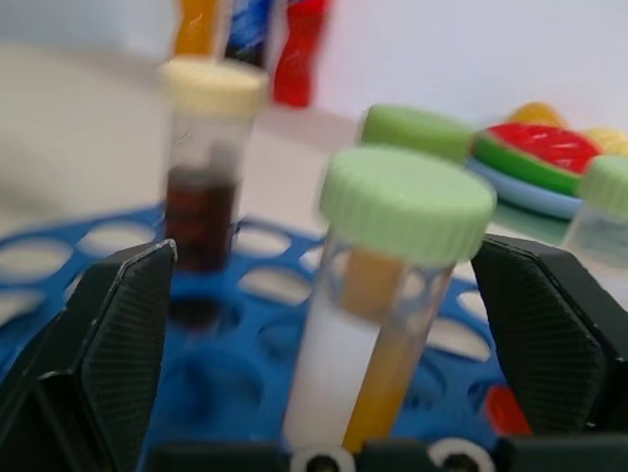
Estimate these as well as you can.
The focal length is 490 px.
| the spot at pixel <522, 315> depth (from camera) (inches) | 3.3 |
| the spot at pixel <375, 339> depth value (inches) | 3.9 |
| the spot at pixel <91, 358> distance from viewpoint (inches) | 2.4 |
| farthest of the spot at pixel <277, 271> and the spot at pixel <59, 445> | spot at pixel <277, 271> |
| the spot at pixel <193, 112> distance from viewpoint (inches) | 6.0 |
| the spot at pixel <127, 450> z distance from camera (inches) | 2.7 |
